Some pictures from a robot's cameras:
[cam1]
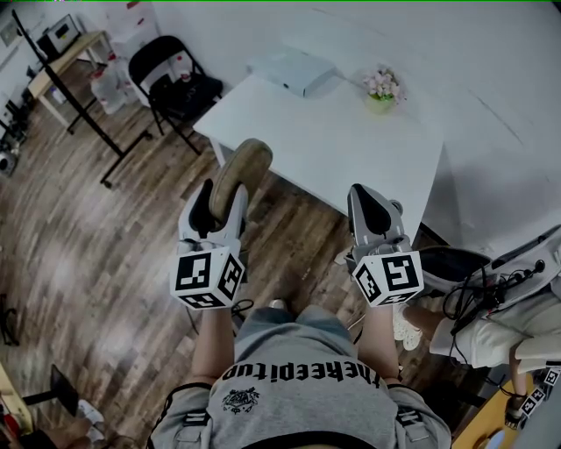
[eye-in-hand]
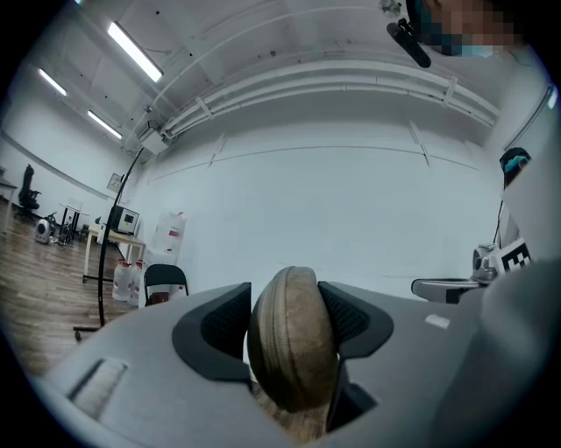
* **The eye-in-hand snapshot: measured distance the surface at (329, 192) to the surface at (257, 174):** 28 inches
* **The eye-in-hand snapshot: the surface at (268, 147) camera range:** 52 inches
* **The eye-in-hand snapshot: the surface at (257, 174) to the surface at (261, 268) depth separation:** 11 inches
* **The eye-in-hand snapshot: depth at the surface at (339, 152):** 42 inches
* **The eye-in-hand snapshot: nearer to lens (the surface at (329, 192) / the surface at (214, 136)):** The surface at (329, 192)
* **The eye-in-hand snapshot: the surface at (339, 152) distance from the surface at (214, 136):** 78 inches
